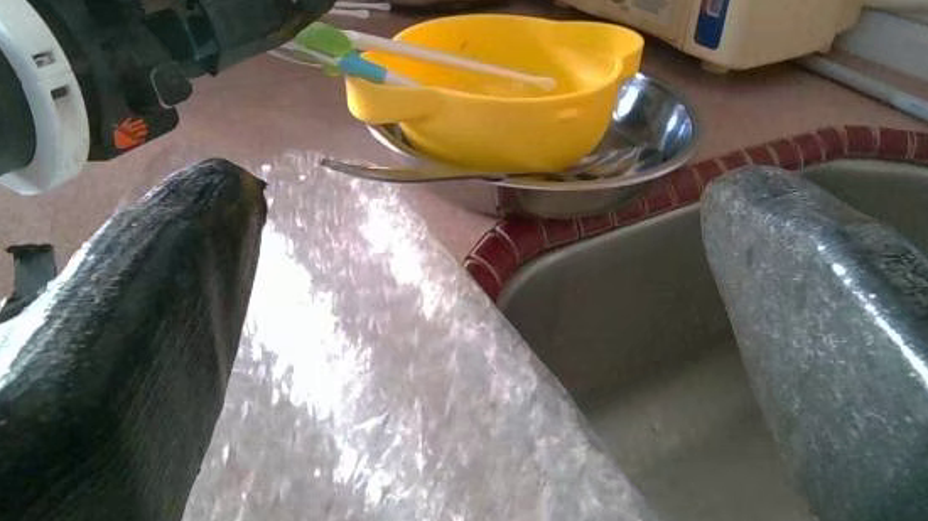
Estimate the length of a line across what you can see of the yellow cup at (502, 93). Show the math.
Actual span ≈ 11.5 cm
Edges: (346, 93), (616, 93)
Span in the image = 616 - 346 = 270 px
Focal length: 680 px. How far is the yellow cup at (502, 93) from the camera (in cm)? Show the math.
Distance = focal length × actual span / span in the image = 680 × 11.5 / 270 = 29.0 cm
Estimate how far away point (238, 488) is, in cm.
14.4
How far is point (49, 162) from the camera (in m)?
0.18
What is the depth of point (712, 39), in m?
0.41
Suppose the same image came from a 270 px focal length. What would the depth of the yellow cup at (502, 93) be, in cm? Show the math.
Distance = focal length × actual span / span in the image = 270 × 11.5 / 270 = 11.5 cm
